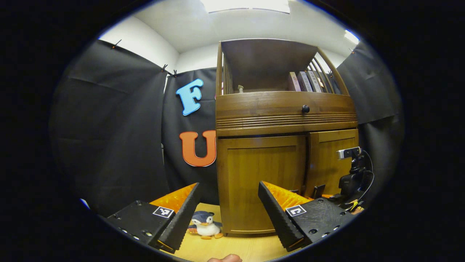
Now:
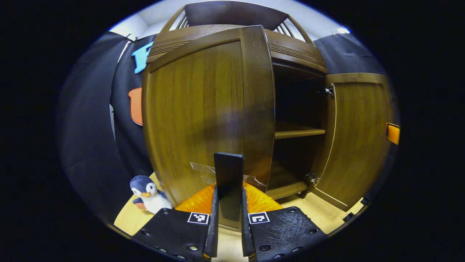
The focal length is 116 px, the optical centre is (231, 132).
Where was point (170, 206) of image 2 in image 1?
[221, 234]
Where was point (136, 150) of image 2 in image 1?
[186, 184]
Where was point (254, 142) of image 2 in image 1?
hidden
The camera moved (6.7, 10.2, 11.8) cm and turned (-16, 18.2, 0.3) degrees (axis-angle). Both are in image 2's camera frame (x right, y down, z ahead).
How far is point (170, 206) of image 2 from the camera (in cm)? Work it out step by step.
Match in image 1: (221, 234)
Lens distortion: too large to triangulate
Depth by eye ≈ 31.5 cm
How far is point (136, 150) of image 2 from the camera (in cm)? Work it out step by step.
Match in image 1: (186, 184)
Lens distortion: too large to triangulate
Depth by eye ≈ 56.4 cm
